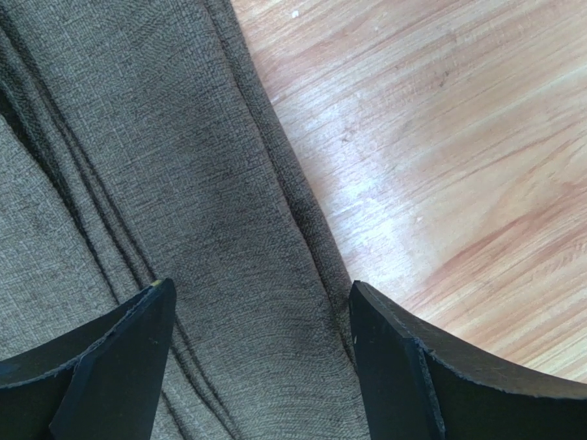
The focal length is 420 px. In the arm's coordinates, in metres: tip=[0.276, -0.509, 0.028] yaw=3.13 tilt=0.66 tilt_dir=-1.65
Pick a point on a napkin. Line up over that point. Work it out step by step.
Napkin: at (37, 176)
Where the gripper would land: (261, 285)
Gap right in the image ≈ -0.078 m
Gap up in the image ≈ 0.039 m
Image right, in the arm's axes = (cos(yaw), sin(yaw)) = (cos(3.13), sin(3.13)) = (-1.000, 0.012)
Image up, in the arm's axes = (-sin(yaw), cos(yaw)) = (-0.012, -1.000)
Move = gap right × image right + gap up × image up = -0.078 × (-1.000, 0.012) + 0.039 × (-0.012, -1.000) = (0.078, -0.040) m
New position = tip + move = (0.276, -0.509) + (0.078, -0.040) = (0.354, -0.549) m
Distance to move = √(0.078² + (-0.040)²) = 0.088 m
Lined up to begin with (within 0.02 m)? 0.088 ≥ 0.02, so no
